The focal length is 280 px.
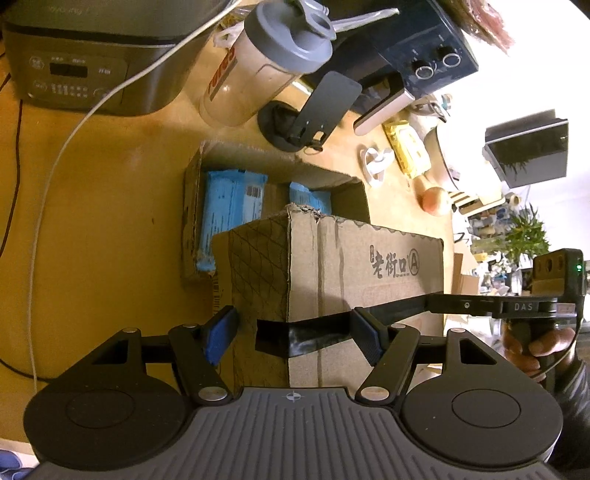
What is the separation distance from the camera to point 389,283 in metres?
0.181

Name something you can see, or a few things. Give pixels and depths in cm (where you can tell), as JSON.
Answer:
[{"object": "low open carton", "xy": [191, 206], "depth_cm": 23.8}, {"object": "black phone stand", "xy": [320, 110], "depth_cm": 31.8}, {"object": "white cable", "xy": [69, 139]}, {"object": "grey-lidded shaker bottle", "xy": [265, 70], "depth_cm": 22.1}, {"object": "rice cooker", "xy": [81, 66]}, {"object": "brown cardboard box", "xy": [368, 281], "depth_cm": 16.4}]

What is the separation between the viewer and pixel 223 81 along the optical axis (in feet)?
0.824

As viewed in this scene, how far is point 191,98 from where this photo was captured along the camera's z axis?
308 mm

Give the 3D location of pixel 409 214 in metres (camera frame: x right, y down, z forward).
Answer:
(0.268, -0.084, 0.587)

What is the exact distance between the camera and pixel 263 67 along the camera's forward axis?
216mm

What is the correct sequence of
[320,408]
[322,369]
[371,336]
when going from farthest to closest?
[322,369], [371,336], [320,408]

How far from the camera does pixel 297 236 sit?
12.8 cm

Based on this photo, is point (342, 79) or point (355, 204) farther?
point (355, 204)

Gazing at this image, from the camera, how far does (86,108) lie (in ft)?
0.619

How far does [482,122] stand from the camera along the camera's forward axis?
20.62 inches

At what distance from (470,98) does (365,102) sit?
39.7cm

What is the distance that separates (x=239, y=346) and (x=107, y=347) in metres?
0.084

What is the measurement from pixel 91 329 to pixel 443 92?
0.829 metres

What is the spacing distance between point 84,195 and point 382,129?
23.62 inches

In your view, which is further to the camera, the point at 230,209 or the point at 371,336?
the point at 230,209

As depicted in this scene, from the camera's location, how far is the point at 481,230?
2046mm

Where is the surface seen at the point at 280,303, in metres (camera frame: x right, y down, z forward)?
(-0.005, 0.024, 0.124)
